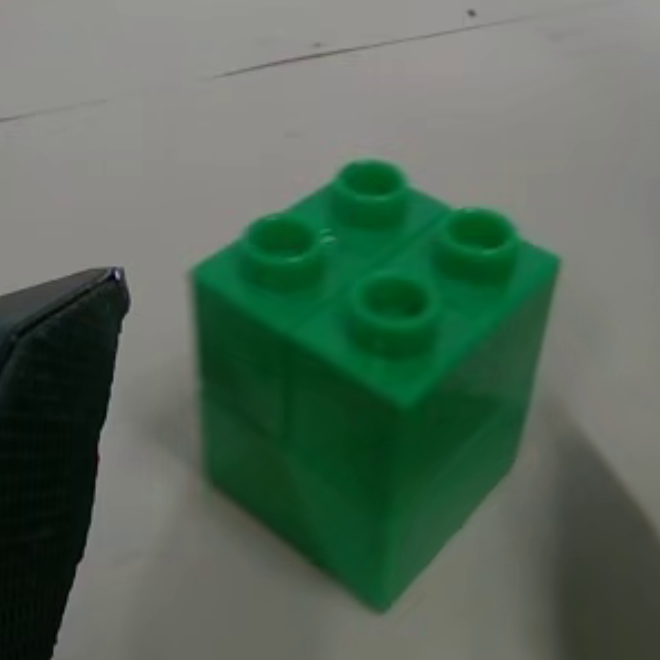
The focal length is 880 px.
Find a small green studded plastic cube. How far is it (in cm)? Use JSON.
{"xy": [374, 367], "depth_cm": 8.9}
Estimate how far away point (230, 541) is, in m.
0.111
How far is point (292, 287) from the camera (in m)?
0.097
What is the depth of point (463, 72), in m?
0.220
